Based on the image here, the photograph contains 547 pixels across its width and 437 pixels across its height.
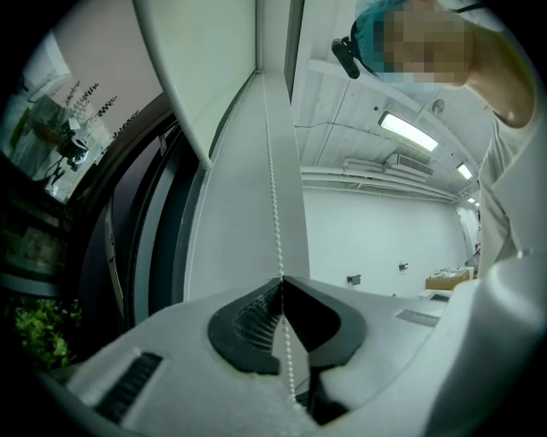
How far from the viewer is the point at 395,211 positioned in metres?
1.92

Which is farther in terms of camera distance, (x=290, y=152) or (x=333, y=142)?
(x=333, y=142)

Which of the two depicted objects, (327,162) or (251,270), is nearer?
(251,270)

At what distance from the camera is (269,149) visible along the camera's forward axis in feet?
1.00

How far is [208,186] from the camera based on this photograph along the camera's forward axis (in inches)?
10.51

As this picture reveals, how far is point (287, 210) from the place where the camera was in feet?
0.82

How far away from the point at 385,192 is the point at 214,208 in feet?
9.31

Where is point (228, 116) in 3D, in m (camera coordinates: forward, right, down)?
(0.374, -0.167, -0.360)

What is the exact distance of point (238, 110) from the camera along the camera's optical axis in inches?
15.37

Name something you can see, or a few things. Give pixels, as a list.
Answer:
- bead chain [276,212]

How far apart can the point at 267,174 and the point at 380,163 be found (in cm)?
248.1

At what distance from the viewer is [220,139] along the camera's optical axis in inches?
12.81

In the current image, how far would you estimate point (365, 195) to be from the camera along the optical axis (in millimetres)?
2013

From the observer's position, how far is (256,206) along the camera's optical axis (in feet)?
0.83

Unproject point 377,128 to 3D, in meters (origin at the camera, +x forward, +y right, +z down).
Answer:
(1.218, 1.325, -1.166)

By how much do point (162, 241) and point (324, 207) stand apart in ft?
6.43

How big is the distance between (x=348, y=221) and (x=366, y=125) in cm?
136.6

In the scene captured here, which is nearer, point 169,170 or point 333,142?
point 169,170
